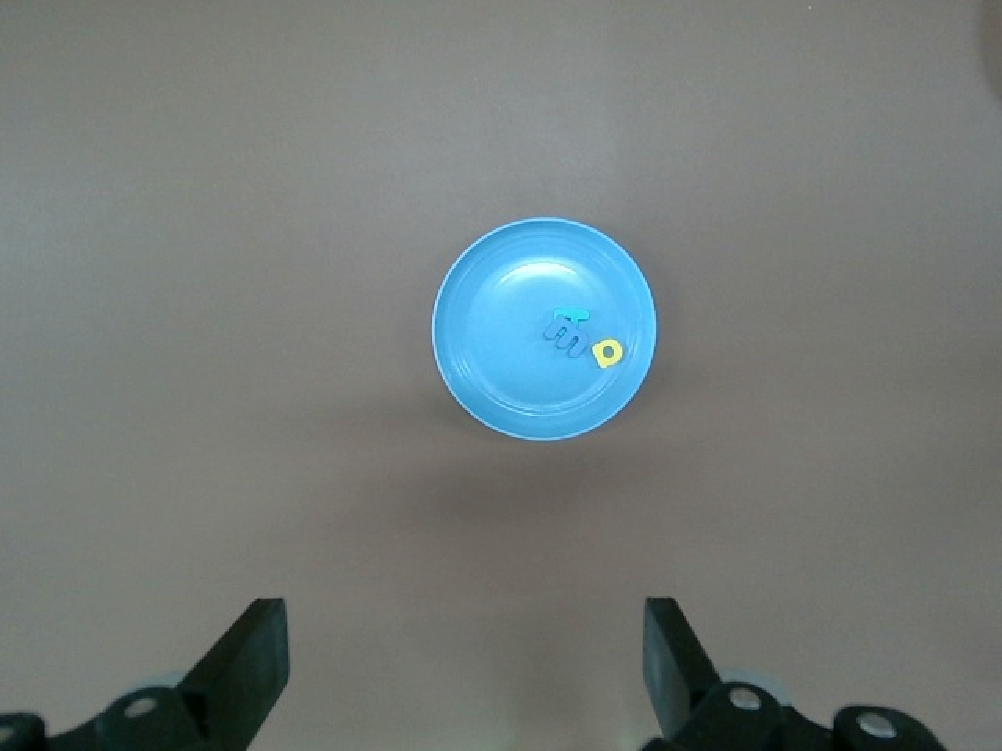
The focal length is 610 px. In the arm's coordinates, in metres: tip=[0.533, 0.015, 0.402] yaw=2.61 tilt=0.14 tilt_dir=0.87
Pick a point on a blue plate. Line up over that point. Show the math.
Blue plate: at (544, 319)
Spot straight below the gripper: (505, 350)
Error right in the picture ≈ 0.035 m
Error up in the picture ≈ 0.027 m
Picture right, in the arm's axes = (cos(yaw), sin(yaw)) = (cos(2.61), sin(2.61)) = (-0.862, 0.507)
Picture up, in the arm's axes = (-sin(yaw), cos(yaw)) = (-0.507, -0.862)
Move = error right × picture right + error up × picture up = 0.035 × (-0.862, 0.507) + 0.027 × (-0.507, -0.862) = (-0.044, -0.006) m
New position = tip + move = (0.533, 0.015) + (-0.044, -0.006) = (0.489, 0.009) m
Distance to move = √((-0.044)² + (-0.006)²) = 0.044 m
Lined up already (within 0.02 m)? 0.044 ≥ 0.02, so no
